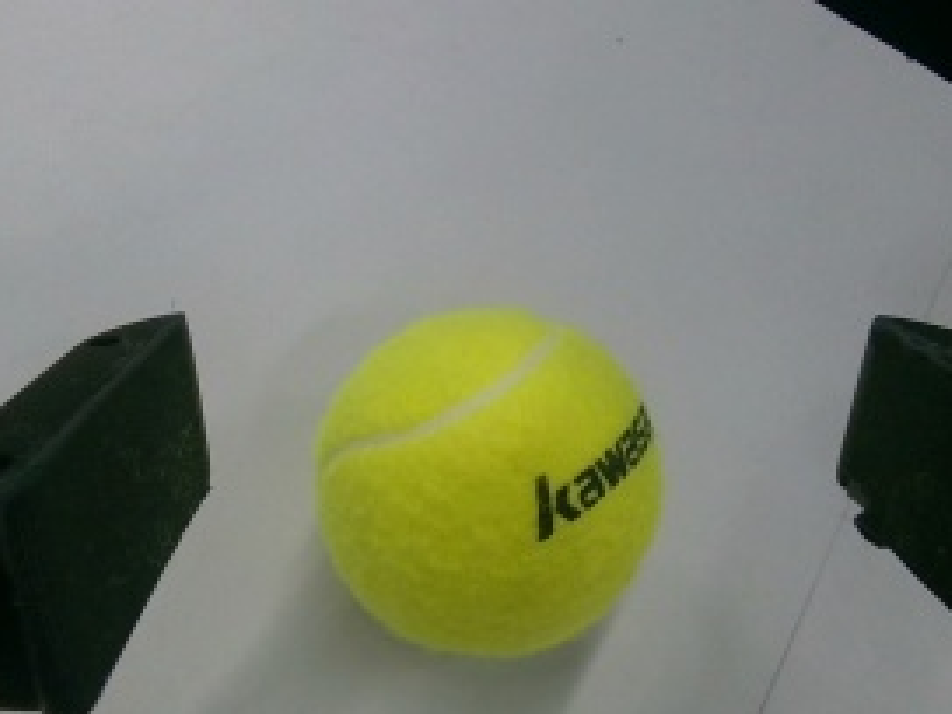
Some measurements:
Looking at the picture, what's the actual width of the yellow-green tennis ball near (488, 481)?
a: 0.06 m
b: 0.11 m
a

